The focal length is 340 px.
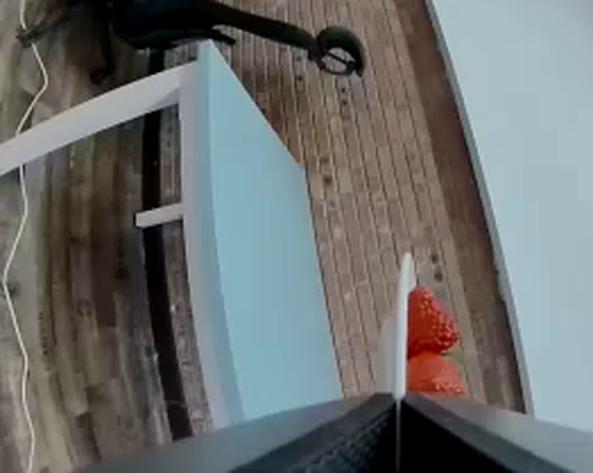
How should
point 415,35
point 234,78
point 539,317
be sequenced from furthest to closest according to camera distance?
point 415,35, point 539,317, point 234,78

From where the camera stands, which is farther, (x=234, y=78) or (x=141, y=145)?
(x=141, y=145)

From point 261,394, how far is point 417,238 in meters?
0.860

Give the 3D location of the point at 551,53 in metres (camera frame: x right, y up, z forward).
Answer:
(0.990, 0.773, 1.027)

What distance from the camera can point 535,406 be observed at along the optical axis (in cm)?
88.3

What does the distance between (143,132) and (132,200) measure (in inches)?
12.57

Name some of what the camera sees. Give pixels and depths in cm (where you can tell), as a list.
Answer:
- table (250,245): 65.8 cm
- plate (406,306)

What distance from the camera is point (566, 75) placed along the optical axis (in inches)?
39.20

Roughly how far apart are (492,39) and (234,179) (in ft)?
3.966

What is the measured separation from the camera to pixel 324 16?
1.443 metres

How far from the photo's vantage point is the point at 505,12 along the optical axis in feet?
3.628

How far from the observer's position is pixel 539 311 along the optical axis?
3.033ft

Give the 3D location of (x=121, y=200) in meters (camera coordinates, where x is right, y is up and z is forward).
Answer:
(-0.666, 0.132, 1.295)

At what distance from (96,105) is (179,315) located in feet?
2.608

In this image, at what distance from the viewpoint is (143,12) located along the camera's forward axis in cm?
91.8

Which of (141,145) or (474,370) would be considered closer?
(474,370)

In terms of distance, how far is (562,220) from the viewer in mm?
937

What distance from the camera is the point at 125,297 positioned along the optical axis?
121.5 centimetres
